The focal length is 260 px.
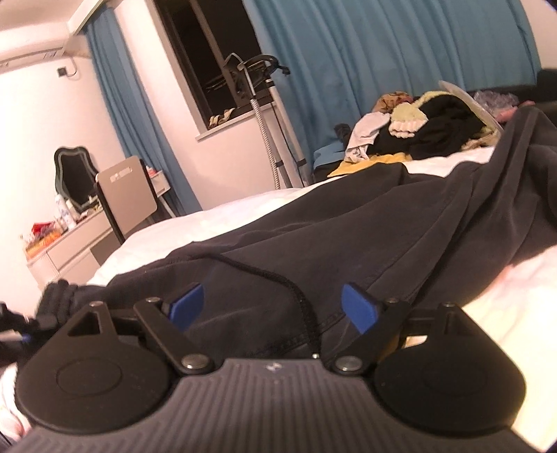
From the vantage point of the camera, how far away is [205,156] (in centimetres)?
180.8

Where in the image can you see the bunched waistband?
[59, 296]

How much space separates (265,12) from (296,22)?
188mm

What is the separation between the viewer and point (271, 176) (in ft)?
5.606

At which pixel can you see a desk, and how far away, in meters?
(69,244), 1.075 meters

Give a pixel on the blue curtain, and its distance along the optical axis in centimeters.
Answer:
(383, 52), 105.6 centimeters

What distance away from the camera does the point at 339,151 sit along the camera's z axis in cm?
125.5

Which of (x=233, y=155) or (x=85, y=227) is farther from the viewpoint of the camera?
(x=233, y=155)

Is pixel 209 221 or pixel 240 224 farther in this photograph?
pixel 209 221

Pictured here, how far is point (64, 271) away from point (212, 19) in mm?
1818

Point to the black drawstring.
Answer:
(299, 296)

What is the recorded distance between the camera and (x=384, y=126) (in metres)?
0.969

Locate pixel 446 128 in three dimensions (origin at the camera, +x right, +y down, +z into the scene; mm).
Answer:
(626, -356, 744)

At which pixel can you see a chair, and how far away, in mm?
(127, 198), 1202 mm

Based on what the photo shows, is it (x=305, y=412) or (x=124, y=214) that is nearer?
(x=305, y=412)

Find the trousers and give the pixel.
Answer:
(348, 226)

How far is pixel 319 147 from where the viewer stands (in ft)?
4.681

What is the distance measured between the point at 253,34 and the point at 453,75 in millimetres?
1222

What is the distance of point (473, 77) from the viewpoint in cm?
91.8

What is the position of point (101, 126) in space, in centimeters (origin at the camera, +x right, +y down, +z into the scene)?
(-140.7, -81.6, 166.2)

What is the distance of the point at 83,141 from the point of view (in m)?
1.505

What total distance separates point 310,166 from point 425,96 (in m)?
0.662

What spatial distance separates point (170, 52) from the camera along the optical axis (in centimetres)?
149.2
